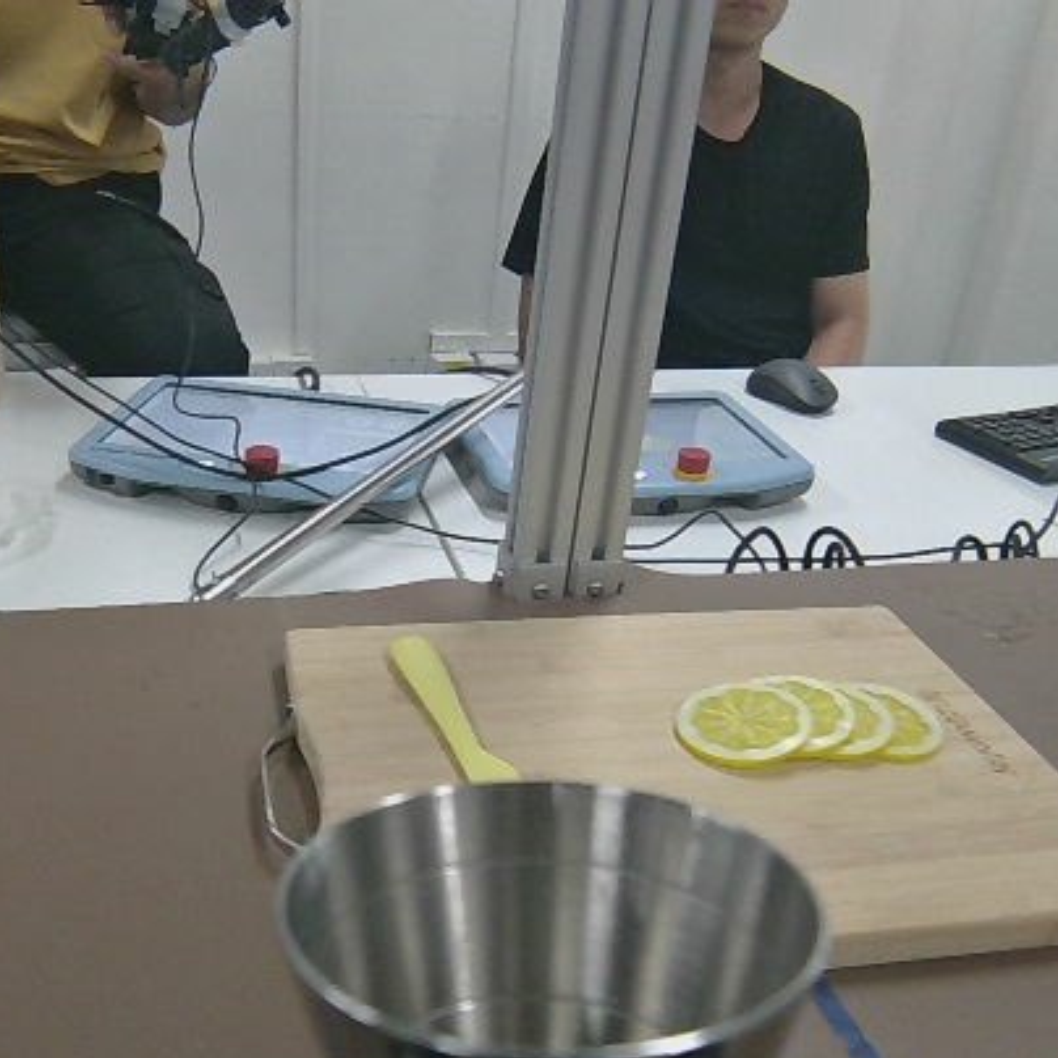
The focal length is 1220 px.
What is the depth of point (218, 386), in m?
1.164
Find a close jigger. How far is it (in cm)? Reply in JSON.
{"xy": [553, 975], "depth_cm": 14.1}
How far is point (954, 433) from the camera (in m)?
1.251
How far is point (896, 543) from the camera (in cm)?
102.7
